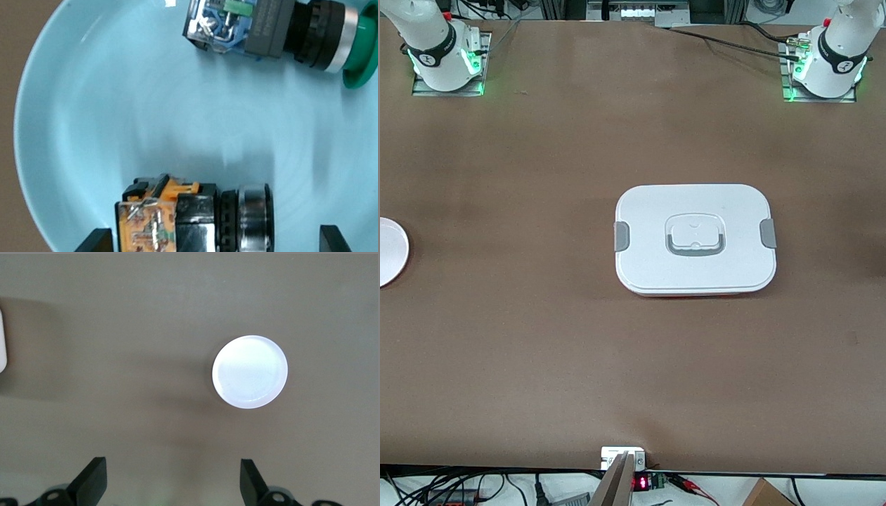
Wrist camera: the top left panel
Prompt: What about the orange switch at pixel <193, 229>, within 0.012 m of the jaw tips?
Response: no

